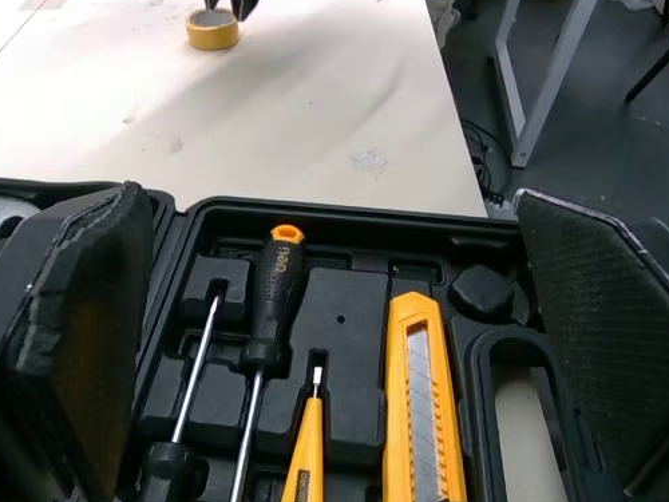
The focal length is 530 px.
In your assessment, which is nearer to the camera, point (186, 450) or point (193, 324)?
point (186, 450)

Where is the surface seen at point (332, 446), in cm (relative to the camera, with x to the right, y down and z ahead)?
(-0.1, 7.7, 20.6)

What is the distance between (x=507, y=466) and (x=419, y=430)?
0.133 feet

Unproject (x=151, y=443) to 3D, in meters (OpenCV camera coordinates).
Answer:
(-0.074, 0.077, 0.206)

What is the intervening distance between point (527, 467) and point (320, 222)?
150 mm

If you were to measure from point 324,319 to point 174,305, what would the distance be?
7.0 cm

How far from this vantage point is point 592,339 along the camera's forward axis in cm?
7.7

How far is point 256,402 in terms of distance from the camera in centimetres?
21.8

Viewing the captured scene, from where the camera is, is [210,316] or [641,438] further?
[210,316]

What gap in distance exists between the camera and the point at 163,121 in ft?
1.281

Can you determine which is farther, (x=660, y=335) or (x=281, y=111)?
(x=281, y=111)

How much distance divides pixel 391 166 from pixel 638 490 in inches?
11.67

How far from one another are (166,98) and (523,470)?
35.9cm

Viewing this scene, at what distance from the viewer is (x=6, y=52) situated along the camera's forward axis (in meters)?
0.470

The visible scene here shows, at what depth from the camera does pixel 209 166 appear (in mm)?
351

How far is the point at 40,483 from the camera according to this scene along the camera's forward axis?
0.063 m

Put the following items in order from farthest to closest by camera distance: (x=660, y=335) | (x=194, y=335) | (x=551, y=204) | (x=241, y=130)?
(x=241, y=130)
(x=194, y=335)
(x=551, y=204)
(x=660, y=335)

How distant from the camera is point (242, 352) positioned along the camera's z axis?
9.21 inches

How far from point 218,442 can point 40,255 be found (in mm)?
166

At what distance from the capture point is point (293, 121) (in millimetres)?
392

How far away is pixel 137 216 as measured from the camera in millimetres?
84

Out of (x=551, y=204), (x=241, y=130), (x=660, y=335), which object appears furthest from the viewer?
(x=241, y=130)

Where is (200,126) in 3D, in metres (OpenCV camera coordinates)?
(-0.101, -0.093, 0.386)
